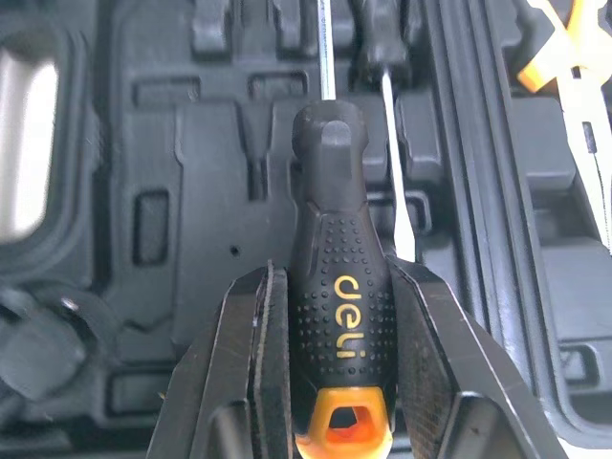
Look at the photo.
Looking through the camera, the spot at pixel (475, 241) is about 12.7 centimeters away.
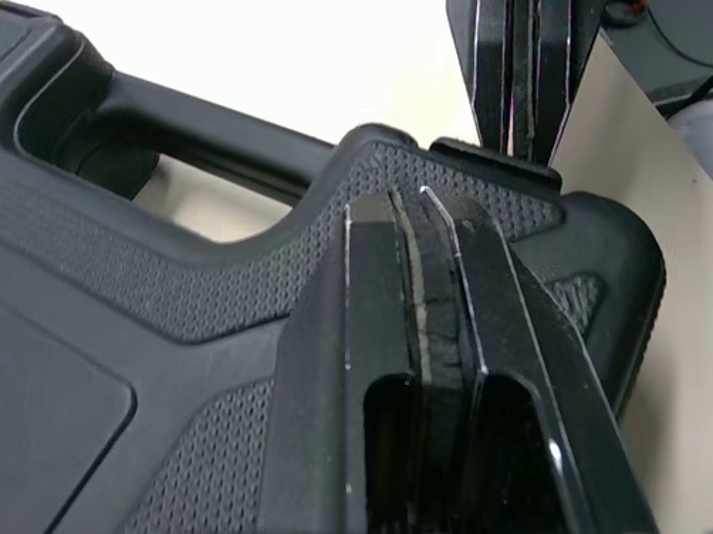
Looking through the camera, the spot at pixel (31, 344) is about 11.3 centimeters away.
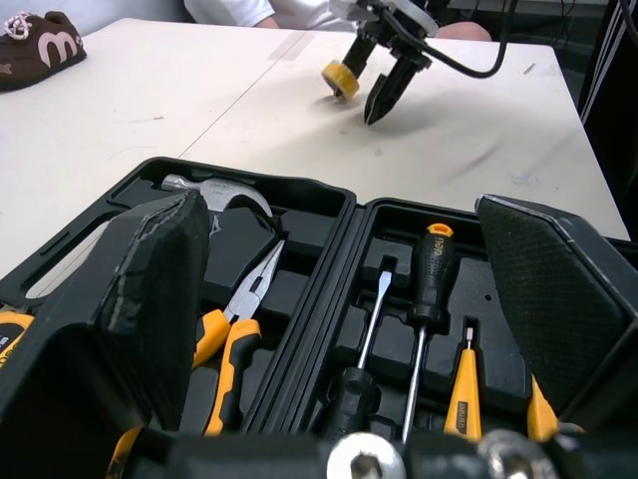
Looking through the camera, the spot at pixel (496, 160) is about 39.1 centimeters away.
